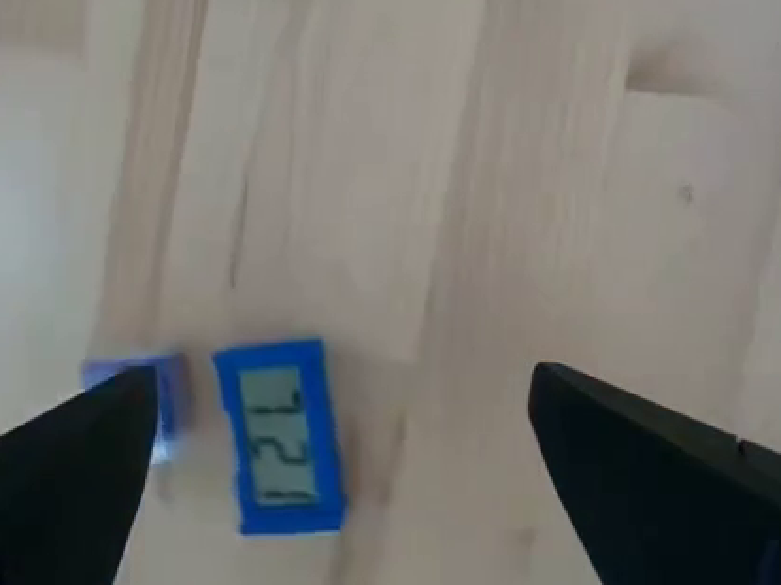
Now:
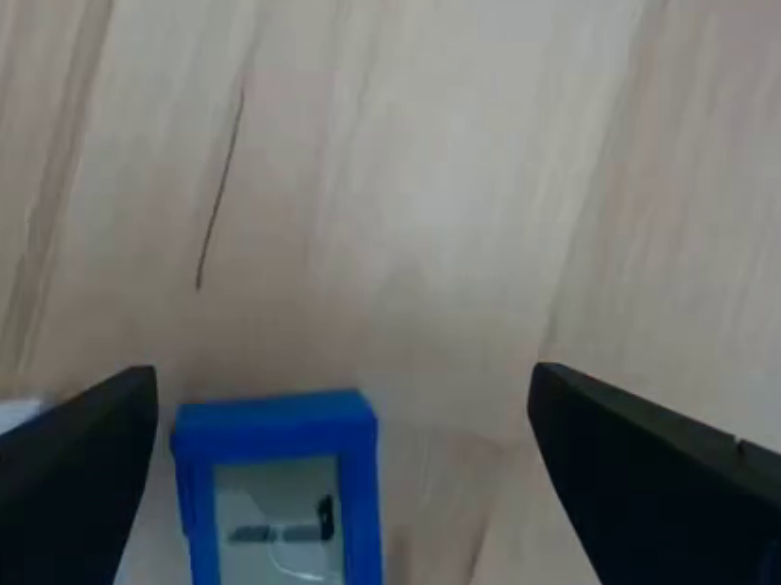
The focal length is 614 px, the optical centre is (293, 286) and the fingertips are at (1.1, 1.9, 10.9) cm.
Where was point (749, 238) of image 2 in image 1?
[554, 224]
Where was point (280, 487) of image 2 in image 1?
[273, 384]
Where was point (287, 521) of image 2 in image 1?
[277, 403]
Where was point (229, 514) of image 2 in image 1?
[249, 399]
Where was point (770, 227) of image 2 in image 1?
[568, 216]
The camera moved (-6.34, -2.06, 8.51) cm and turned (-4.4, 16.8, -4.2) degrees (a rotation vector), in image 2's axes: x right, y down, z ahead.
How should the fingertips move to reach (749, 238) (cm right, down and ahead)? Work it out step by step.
In image 1: (554, 224)
Lens distortion: small
Corrected for the turn = (554, 224) rotated by (4.4, -16.8, 4.2) degrees = (367, 194)
Parallax in x = 367 - 749 = -382 px
Pixels from centre = 367 - 293 = 74 px
Depth = (focal length * move right - pixels from centre * move ahead) / parallax = (614 * (-6.34) - 74 * 8.51) / (-382) = (-3892.76 - 629.74) / (-382) = -4522.5 / (-382) = 11.8 cm
Right of the camera = (x - centre x) * depth / focal length = (749 - 293) * 11.8 / 614 = 8.8 cm
Down from the camera = (y - centre y) * depth / focal length = (238 - 286) * 11.8 / 614 = -0.9 cm
From the fingertips = (right, down, depth) - fingertips = (8.8, -0.9, 11.8) - (1.1, 1.9, 10.9) = (7.7, -2.8, 0.9) cm
Between the fingers? no
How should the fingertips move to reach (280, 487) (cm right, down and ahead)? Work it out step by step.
In image 1: (273, 384)
Lens distortion: small
Corrected for the turn = (273, 384) rotated by (4.4, -16.8, 4.2) degrees = (81, 331)
Parallax in x = 81 - 280 = -199 px
Pixels from centre = 81 - 293 = -212 px
Depth = (focal length * move right - pixels from centre * move ahead) / parallax = (614 * (-6.34) - (-212) * 8.51) / (-199) = (-3892.76 - (-1804.12)) / (-199) = -2088.64 / (-199) = 10.5 cm
Right of the camera = (x - centre x) * depth / focal length = (280 - 293) * 10.5 / 614 = -0.2 cm
Down from the camera = (y - centre y) * depth / focal length = (487 - 286) * 10.5 / 614 = 3.4 cm
From the fingertips = (right, down, depth) - fingertips = (-0.2, 3.4, 10.5) - (1.1, 1.9, 10.9) = (-1.3, 1.5, -0.4) cm
Between the fingers? maybe
